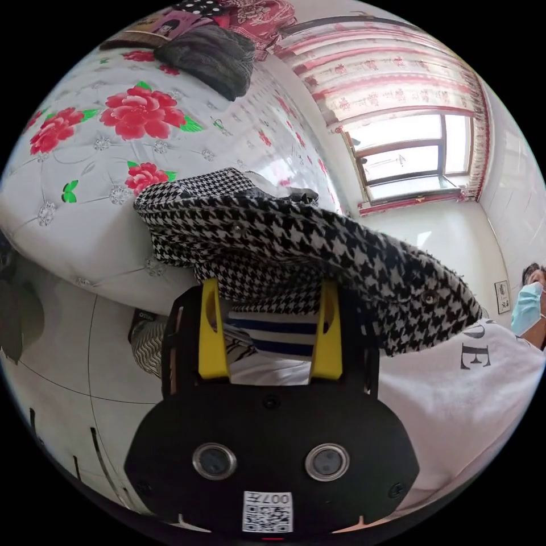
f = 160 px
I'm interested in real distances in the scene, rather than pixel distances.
<question>Length of the straight line joining the spot at (276, 157) and the spot at (325, 343)?</question>
<answer>2.3 ft</answer>
<question>Quick check: how far is the spot at (383, 183) from the spot at (359, 156)?</question>
<answer>1.8 ft</answer>
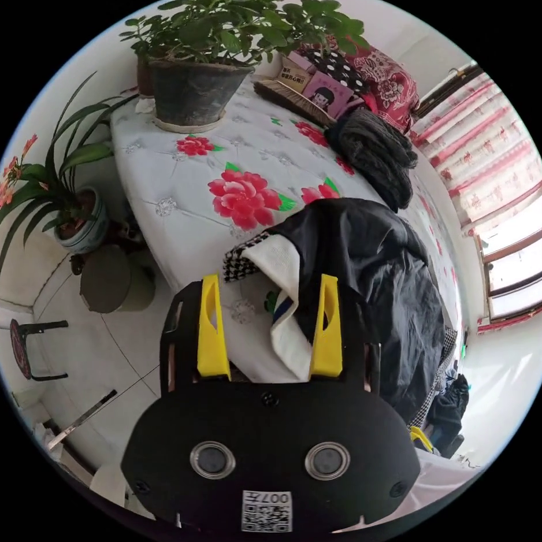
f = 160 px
<question>Length of the straight line joining the spot at (313, 286) and the spot at (230, 159)?</question>
<answer>0.9 ft</answer>
<question>Quick check: how far is the spot at (356, 245) from the spot at (264, 129)?</question>
<answer>1.2 ft</answer>
